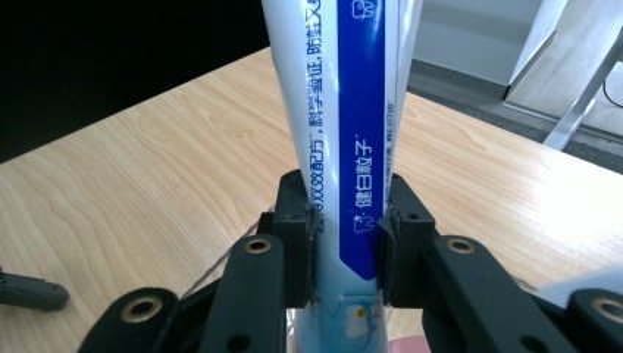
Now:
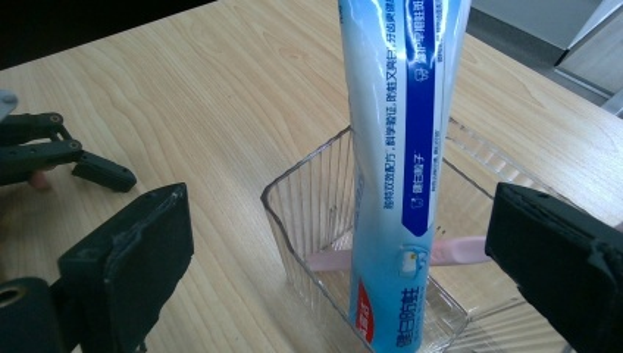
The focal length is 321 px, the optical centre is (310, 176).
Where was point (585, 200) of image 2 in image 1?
[542, 238]
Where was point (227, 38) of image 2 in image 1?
[173, 127]
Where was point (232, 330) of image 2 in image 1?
out of view
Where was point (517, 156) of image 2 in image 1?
[468, 202]
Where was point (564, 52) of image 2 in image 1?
[507, 87]
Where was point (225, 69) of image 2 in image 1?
[172, 158]
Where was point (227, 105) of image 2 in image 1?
[173, 194]
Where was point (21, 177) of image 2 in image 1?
out of view
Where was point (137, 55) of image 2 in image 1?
[82, 156]
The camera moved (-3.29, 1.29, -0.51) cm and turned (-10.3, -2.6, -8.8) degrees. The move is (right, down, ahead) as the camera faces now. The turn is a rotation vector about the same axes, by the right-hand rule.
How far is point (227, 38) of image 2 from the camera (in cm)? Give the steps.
In image 1: (173, 127)
Lens distortion: small
Corrected for the turn = (173, 127) rotated by (10.3, 2.6, 8.8) degrees = (197, 47)
Disparity in x = 197 − 227 = -30 px
Pixels from centre = 197 − 310 = -113 px
Depth = (focal length × move right − pixels from centre × move ahead) ÷ disparity = (321 × (-3.29) − (-113) × (-0.51)) ÷ (-30) = (-1056.09 − 57.63) ÷ (-30) = -1113.72 ÷ (-30) = 37.1 cm
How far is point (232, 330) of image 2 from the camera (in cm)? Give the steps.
In image 1: out of view, so can't triangulate
Depth by eye ≈ 20.0 cm
